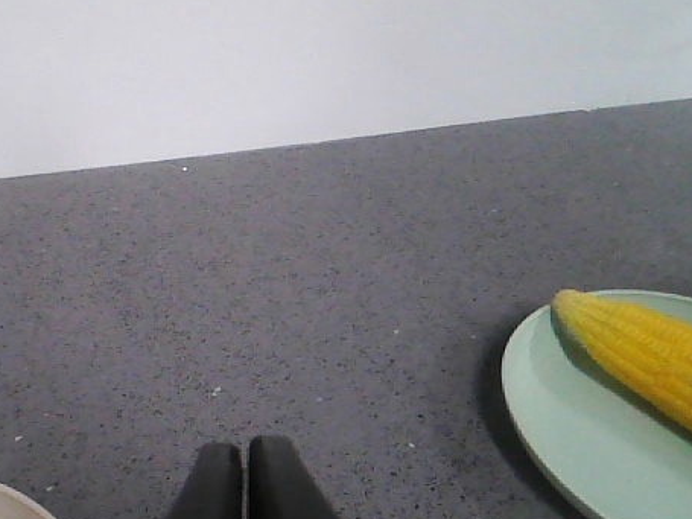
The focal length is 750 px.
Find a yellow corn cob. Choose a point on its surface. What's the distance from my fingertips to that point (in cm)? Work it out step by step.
Where the fingertips would meet: at (247, 484), depth: about 12.0 cm
Yellow corn cob: at (672, 362), depth: about 38.1 cm
Ahead = object depth - fingertip depth = 38.1 - 12.0 = 26.1 cm
Right of the fingertips: about 21.4 cm
Down from the fingertips: about 0.4 cm
Straight-line distance = sqrt(ahead^2 + right^2 + down^2) = sqrt(26.1^2 + 21.4^2 + 0.4^2) = 33.8 cm
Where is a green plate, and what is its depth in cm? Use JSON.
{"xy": [642, 477], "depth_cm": 36.8}
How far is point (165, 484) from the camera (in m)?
0.361
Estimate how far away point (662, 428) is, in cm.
39.6
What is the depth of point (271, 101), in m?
0.619
